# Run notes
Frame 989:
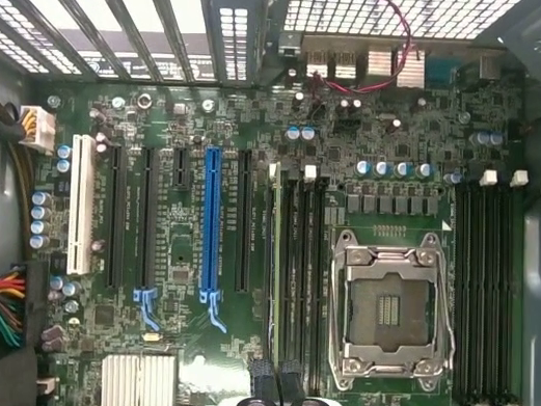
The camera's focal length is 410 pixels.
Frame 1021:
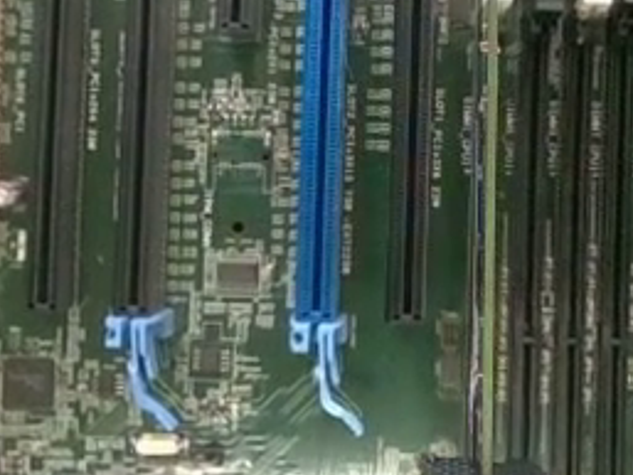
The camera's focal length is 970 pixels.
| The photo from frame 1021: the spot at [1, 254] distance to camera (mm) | 237 |
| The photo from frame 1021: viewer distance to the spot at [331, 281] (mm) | 224 |
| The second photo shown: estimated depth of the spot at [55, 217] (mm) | 227 |
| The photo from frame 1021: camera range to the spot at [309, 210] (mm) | 222 |
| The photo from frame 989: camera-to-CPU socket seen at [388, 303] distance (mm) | 263 |
